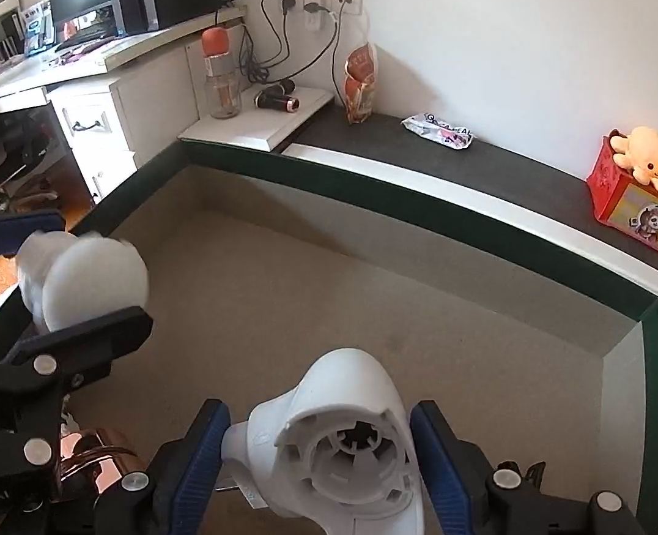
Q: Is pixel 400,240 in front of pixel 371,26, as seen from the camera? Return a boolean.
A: true
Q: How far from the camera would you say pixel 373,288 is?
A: 0.199m from the camera.
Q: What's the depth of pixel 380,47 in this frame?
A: Roughly 0.936m.
